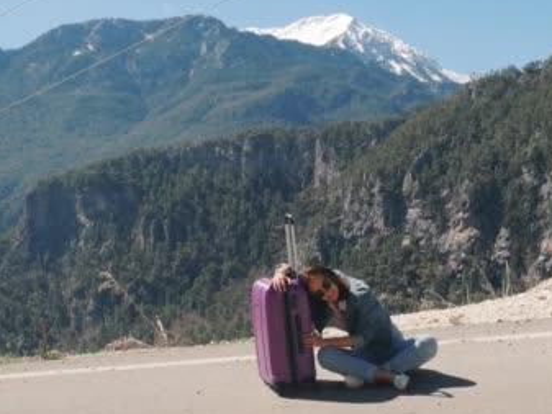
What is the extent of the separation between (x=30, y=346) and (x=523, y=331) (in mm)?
12926

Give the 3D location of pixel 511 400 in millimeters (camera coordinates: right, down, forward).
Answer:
(1407, 1154, 5925)

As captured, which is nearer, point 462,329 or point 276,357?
point 276,357

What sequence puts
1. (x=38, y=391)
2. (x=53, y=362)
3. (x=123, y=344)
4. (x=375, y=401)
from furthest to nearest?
(x=123, y=344), (x=53, y=362), (x=38, y=391), (x=375, y=401)

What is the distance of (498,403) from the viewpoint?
588 centimetres

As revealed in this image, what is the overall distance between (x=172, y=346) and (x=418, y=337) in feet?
12.4

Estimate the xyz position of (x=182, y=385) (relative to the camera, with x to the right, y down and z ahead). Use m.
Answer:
(-0.67, 1.28, 7.12)

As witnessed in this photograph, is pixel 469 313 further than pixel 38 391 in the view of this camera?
Yes

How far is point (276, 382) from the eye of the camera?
6442 millimetres

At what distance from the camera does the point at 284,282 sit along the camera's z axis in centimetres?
638

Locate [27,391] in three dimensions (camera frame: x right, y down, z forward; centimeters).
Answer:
(-185, 137, 740)

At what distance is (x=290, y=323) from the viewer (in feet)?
21.1

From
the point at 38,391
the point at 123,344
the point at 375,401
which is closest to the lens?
the point at 375,401

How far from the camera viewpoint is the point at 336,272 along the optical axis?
652 cm

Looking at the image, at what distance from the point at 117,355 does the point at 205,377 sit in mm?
1842

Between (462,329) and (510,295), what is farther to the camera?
(510,295)

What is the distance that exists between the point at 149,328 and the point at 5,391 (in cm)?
421

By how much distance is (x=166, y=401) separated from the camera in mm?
6661

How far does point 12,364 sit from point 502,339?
434 centimetres

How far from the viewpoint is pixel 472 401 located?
5.97 meters

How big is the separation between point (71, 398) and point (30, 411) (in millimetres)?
370

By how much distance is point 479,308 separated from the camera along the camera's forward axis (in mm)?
10221

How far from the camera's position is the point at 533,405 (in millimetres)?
5779
